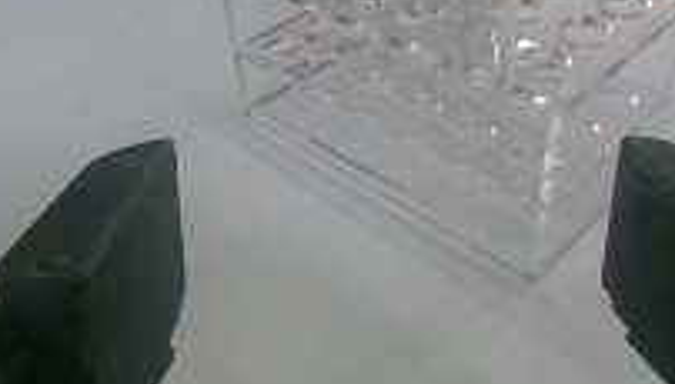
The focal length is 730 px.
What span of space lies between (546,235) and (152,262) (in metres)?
0.182

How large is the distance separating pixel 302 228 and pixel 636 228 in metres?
0.182

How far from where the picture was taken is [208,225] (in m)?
0.274

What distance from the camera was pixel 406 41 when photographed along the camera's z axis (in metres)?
0.235

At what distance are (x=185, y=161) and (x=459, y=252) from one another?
12.1cm

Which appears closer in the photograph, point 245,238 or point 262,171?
point 245,238

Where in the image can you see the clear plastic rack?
(452, 81)

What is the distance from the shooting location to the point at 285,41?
30.4 cm

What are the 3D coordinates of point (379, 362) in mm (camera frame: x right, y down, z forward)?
(13, 52, 223)

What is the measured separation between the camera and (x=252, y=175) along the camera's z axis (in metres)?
0.295

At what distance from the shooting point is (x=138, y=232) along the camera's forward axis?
8.5cm

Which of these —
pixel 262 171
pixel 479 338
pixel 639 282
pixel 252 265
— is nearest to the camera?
pixel 639 282

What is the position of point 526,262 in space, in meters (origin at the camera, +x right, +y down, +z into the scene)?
(0.065, 0.024, 0.249)

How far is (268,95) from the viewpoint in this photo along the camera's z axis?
0.331 metres

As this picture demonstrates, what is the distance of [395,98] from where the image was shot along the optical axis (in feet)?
0.842

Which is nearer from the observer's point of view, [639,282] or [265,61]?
[639,282]

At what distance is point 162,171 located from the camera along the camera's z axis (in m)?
0.094

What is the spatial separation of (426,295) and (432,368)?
0.095 feet
